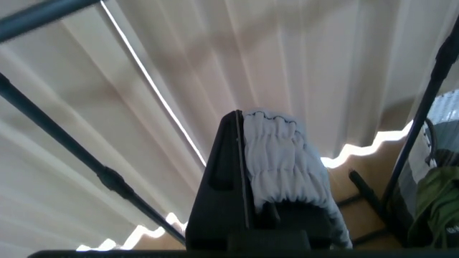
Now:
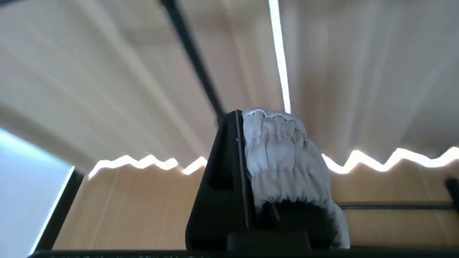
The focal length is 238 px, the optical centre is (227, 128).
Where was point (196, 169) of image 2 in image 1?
[135, 240]
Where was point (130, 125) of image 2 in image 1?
[43, 215]
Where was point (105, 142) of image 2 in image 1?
[16, 246]
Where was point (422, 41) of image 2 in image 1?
[272, 74]
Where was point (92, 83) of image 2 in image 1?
out of view
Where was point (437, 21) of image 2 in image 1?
[272, 59]
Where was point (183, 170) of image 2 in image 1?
[121, 247]
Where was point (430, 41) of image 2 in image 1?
[277, 73]
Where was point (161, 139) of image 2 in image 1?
[85, 219]
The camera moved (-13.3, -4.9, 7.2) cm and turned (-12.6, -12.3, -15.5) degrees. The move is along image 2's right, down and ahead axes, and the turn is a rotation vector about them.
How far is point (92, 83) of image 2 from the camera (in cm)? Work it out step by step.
In image 1: out of view, so can't triangulate
Depth by eye: about 90.5 cm
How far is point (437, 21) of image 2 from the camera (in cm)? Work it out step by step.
In image 1: (272, 59)
Lens distortion: small
Corrected for the turn = (272, 59) rotated by (12.6, 12.3, 15.5) degrees = (363, 15)
Parallax in x = 363 - 437 = -74 px
Pixels from centre = 363 - 227 = 136 px
Depth = (focal length * move right - pixels from centre * move ahead) / parallax = (238 * (-13.3) - 136 * 7.2) / (-74) = (-3165.4 - 979.2) / (-74) = -4144.6 / (-74) = 56.0 cm
